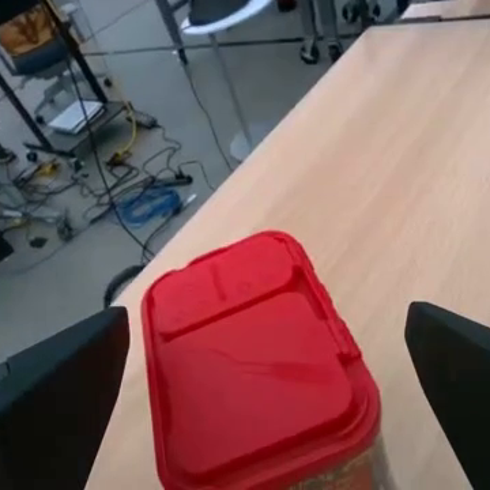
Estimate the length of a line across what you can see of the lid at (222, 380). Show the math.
Real size ≈ 4.6 cm
Edge pixels: (153, 414), (342, 324)
Apparent size = sqrt((342 - 153)^2 + (414 - 324)^2) = 209 px
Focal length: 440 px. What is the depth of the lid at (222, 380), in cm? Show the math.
Depth = focal length * real size / apparent size = 440 * 4.6 / 209 = 9.7 cm
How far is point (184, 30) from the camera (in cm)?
182.3
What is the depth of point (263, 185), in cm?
27.8
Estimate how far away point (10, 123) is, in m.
3.29
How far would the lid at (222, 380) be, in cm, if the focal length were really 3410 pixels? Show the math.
Depth = focal length * real size / apparent size = 3410 * 4.6 / 209 = 75.1 cm
